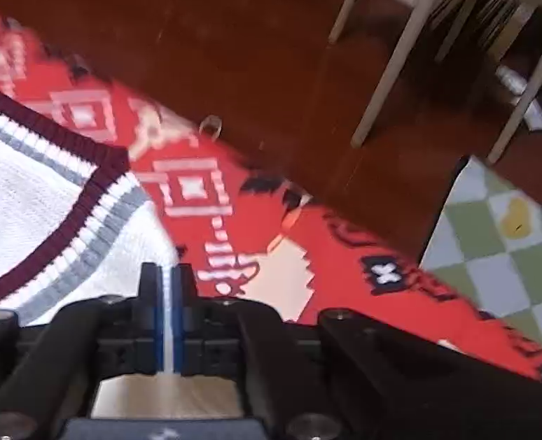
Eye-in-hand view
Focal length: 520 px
If you stretched a string from point <330, 9> straight to point <224, 40>, how long would it be? Give it in inches.
14.7 inches

How much greater is the camera distance to point <534, 152> than to point <445, 359>? Give it in inches.
46.0 inches

What is the distance between the camera and point <73, 77>? Give it in inches.
12.4 inches

Is point <224, 40> more distant from the camera than 20 inches?
yes

Tell me the distance from the camera to point <330, 9>. Give it in inches.
54.1 inches

Give me the range from the camera to point <272, 16>. Give it in inches.
50.7 inches

